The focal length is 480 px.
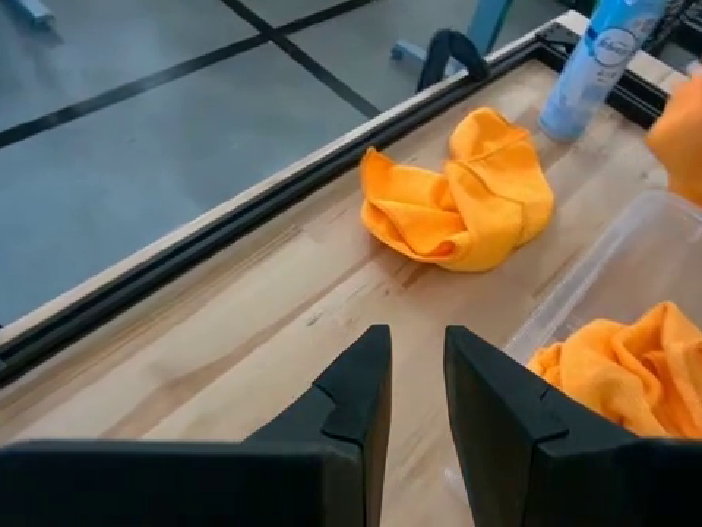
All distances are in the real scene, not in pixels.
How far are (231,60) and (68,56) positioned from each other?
0.61 meters

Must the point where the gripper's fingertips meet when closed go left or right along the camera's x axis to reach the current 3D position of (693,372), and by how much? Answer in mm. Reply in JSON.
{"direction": "right", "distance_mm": 222}

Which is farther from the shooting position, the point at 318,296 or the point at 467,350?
the point at 318,296

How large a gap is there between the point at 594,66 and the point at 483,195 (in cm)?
20.7

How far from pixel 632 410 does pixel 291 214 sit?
1.093 ft

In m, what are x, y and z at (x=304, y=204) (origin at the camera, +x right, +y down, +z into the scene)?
(-0.046, -0.060, 0.482)

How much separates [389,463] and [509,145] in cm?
37.6

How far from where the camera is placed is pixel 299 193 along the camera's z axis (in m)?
0.47

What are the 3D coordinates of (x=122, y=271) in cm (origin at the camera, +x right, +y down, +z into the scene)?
(-19.1, 0.7, 40.7)

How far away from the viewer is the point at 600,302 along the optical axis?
45.3 cm

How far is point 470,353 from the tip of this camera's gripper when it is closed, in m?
0.02

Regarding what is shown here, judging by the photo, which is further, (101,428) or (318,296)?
(318,296)

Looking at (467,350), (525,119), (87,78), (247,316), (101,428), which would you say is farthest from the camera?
(87,78)

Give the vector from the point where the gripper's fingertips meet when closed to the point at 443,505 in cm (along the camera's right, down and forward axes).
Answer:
(5.2, 15.7, 23.2)

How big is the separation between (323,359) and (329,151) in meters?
0.23

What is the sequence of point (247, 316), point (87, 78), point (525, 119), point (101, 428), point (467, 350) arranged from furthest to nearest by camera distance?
point (87, 78) > point (525, 119) > point (247, 316) > point (101, 428) > point (467, 350)

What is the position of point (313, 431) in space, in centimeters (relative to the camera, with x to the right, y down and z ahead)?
(-0.5, 2.1, 6.0)

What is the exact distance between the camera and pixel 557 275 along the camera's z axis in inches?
18.43

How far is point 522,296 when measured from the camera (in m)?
0.45

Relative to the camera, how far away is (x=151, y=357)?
1.247 feet

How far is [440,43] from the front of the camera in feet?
2.06

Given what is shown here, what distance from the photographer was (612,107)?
0.64 m

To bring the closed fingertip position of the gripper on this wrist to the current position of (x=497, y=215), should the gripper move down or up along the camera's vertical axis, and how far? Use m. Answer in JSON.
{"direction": "up", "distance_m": 0.065}

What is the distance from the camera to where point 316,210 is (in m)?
0.48

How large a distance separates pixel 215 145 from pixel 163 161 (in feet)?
0.61

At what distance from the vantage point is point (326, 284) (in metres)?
0.43

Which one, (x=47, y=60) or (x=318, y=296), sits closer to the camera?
(x=318, y=296)
